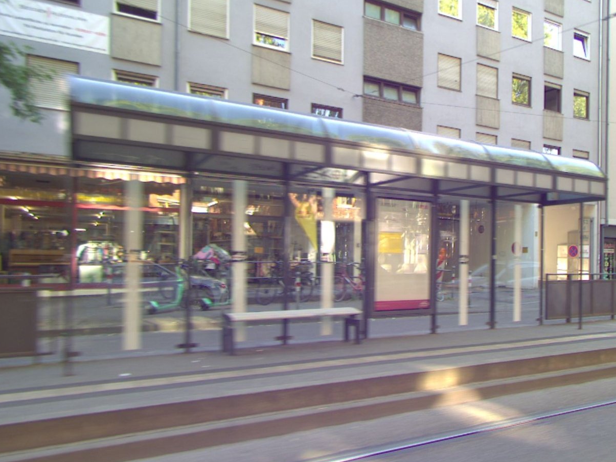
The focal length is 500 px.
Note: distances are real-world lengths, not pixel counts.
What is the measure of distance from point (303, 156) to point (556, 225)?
23.2m

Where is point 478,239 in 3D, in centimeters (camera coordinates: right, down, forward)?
(861, 43, 2457)

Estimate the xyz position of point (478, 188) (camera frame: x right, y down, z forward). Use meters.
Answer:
(3.03, -0.73, 8.66)

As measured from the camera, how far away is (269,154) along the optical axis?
5630mm

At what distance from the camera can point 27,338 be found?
5.93 metres

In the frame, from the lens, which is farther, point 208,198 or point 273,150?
point 208,198

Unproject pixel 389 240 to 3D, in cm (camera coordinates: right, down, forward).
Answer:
(128, 14, 781)

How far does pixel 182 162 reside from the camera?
660 centimetres

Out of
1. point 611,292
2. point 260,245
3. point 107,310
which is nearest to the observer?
point 611,292

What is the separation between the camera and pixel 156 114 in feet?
17.0

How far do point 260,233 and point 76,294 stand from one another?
6673 millimetres

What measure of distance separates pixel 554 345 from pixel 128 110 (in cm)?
567

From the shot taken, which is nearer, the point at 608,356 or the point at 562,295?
the point at 608,356

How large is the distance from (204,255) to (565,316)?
996cm

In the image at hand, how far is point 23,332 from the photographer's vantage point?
5985 mm

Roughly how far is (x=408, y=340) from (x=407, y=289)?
1240mm

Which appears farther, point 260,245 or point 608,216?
point 608,216

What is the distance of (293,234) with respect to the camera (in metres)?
18.3

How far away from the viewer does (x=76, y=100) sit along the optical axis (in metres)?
4.97

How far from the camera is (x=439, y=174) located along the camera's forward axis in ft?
21.6

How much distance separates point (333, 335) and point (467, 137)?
3468 mm

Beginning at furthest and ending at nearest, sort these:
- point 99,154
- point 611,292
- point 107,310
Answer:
point 107,310, point 611,292, point 99,154

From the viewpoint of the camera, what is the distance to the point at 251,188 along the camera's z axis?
17.9m
